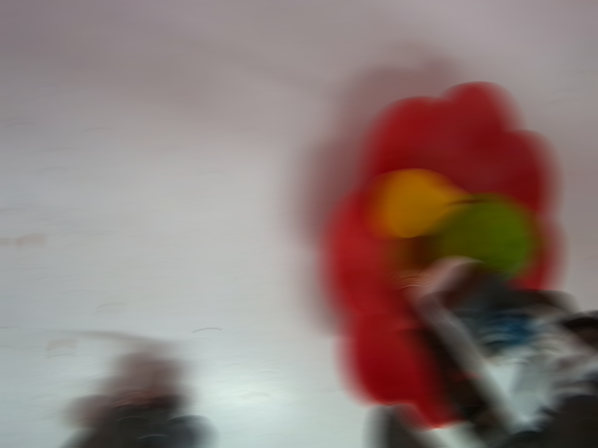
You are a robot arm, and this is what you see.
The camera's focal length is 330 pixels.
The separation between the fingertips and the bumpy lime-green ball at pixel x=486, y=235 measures 0.254 metres.
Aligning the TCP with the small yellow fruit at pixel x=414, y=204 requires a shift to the right.
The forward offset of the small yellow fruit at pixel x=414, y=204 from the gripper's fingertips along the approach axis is 0.168 metres.
